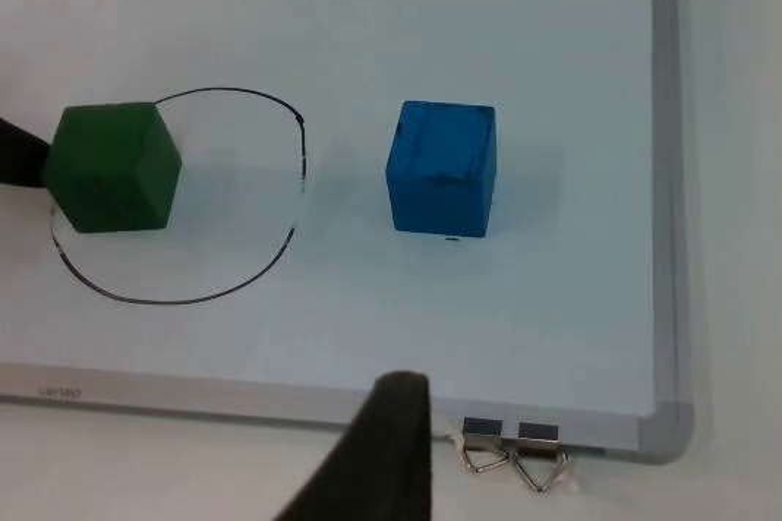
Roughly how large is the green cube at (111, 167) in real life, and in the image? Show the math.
Real size ≈ 7.2 cm
Endpoints: (42, 171), (180, 164)
Size in pixels = √((180 - 42)² + (171 - 164)²) = 138 px
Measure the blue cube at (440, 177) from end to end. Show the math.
Real size ≈ 6.6 cm
Endpoints: (436, 232), (446, 104)
Size in pixels = √((446 - 436)² + (232 - 104)²) = 128 px
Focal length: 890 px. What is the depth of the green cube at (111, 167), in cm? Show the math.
Depth = focal length × real size / size in pixels = 890 × 7.2 / 138 = 46.4 cm
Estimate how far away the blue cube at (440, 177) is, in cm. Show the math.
Depth = focal length × real size / size in pixels = 890 × 6.6 / 128 = 45.9 cm
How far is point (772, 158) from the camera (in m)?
0.490
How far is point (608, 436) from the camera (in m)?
0.389
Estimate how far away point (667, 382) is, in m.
0.405
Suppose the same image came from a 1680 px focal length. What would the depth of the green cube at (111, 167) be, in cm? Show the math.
Depth = focal length × real size / size in pixels = 1680 × 7.2 / 138 = 87.7 cm
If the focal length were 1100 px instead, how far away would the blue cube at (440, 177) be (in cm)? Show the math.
Depth = focal length × real size / size in pixels = 1100 × 6.6 / 128 = 56.7 cm
